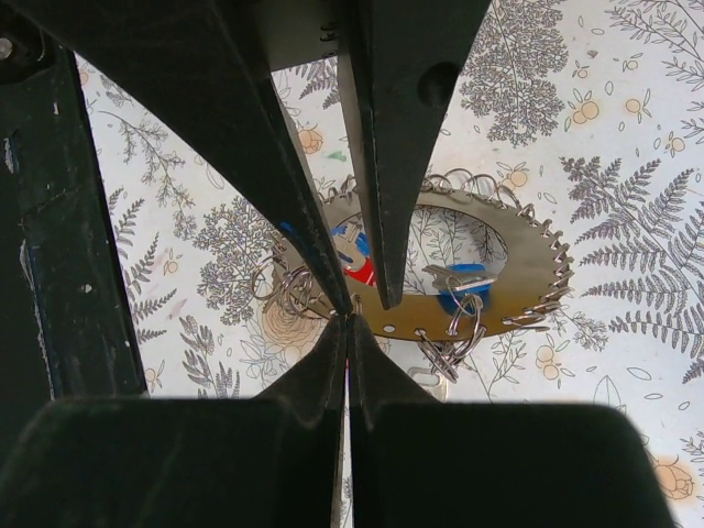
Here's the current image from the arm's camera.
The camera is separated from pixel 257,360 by 0.274 metres.
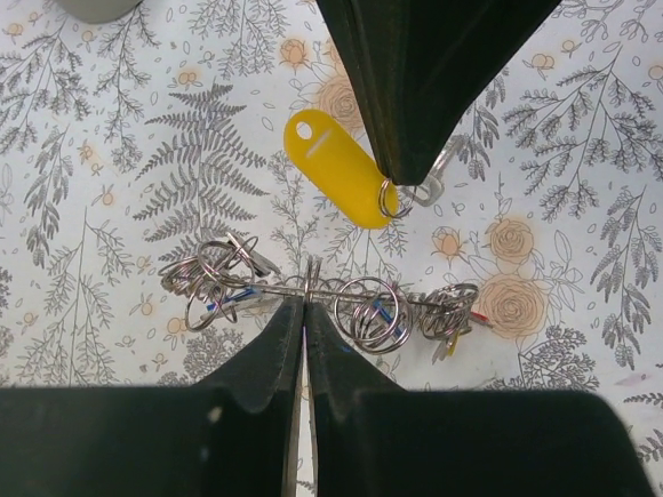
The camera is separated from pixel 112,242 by 0.321 metres.
